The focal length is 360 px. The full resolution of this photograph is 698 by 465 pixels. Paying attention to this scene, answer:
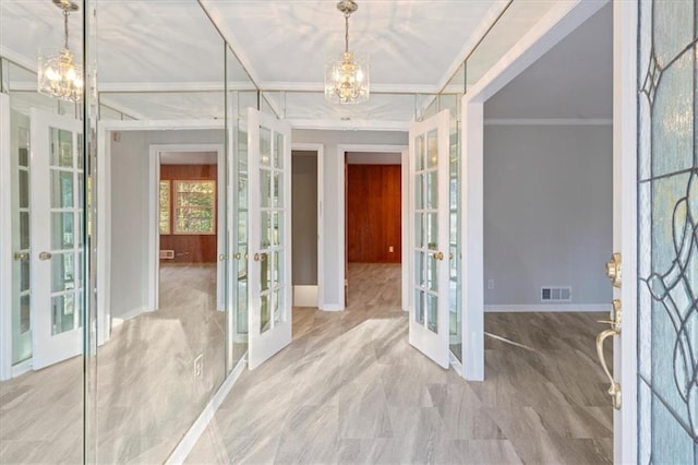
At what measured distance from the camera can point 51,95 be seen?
3.64 ft

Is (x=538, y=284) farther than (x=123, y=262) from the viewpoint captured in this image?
Yes

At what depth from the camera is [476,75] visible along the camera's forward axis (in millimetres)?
2707

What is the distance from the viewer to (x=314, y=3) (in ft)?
7.34

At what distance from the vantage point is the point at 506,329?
406 cm

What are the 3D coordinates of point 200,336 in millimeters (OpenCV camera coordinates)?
(-932, 652, 2285)

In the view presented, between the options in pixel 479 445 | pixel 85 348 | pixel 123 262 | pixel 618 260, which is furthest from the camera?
pixel 479 445

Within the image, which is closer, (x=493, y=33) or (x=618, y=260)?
(x=618, y=260)

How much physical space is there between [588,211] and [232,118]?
4.55m

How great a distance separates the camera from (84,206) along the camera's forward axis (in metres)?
1.26

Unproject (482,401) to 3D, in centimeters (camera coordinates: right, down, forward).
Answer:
(91, 114, 248)

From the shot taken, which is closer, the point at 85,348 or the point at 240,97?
the point at 85,348

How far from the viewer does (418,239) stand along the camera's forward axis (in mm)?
3496

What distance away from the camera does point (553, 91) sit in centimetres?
369

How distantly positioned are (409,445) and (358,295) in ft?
12.6

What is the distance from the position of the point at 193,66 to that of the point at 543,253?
454 cm

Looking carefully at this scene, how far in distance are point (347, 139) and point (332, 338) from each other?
8.43ft

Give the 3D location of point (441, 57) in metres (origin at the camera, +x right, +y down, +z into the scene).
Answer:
(0.75, -1.42, 2.96)

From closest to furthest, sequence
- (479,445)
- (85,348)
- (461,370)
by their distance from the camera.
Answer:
(85,348)
(479,445)
(461,370)

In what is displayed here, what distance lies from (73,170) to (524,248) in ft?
15.9

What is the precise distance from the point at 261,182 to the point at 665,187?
2.76m

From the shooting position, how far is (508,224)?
4.81 meters

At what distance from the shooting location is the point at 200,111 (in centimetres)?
229
